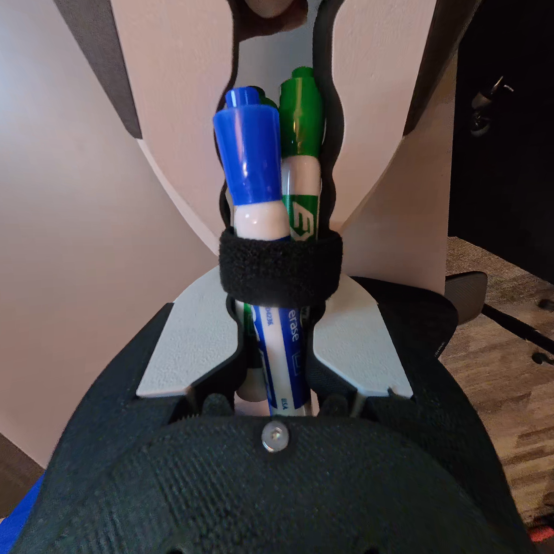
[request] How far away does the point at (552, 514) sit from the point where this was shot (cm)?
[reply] Estimated at 251 centimeters.
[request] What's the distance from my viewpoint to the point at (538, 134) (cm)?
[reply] Its depth is about 16 centimeters.
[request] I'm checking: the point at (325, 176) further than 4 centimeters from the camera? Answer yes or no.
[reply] yes
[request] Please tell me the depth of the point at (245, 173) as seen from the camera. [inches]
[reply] I'd say 2 inches.
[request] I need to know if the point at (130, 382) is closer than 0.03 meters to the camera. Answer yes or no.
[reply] no
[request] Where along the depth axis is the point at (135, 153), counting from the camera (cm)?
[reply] Roughly 18 centimeters from the viewpoint.
